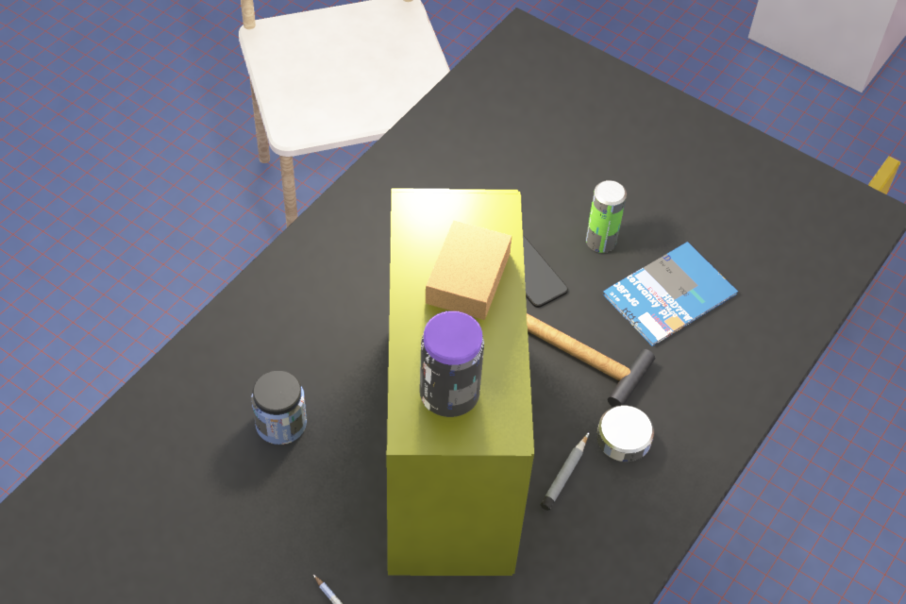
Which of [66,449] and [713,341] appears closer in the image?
[66,449]

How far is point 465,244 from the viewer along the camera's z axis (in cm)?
185.9

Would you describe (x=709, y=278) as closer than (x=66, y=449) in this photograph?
No

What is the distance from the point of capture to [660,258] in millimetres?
2342

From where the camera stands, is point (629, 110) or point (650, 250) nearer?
point (650, 250)

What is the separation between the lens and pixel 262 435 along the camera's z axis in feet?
6.894

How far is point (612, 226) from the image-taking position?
229.3cm

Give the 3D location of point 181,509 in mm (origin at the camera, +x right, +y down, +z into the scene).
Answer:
(-403, 307, 2041)

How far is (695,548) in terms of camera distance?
2.942 m

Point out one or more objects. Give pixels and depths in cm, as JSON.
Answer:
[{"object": "jar", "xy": [278, 407], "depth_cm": 203.6}]

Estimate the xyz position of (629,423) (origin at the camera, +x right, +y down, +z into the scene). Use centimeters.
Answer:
(27.2, 18.6, 211.5)

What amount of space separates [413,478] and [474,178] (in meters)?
0.822

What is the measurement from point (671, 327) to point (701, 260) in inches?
6.10

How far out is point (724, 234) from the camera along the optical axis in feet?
7.836

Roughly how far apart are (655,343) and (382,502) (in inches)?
20.80

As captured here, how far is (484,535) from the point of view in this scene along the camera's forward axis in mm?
1891

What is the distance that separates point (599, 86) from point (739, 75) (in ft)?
4.348

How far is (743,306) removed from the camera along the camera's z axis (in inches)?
90.49
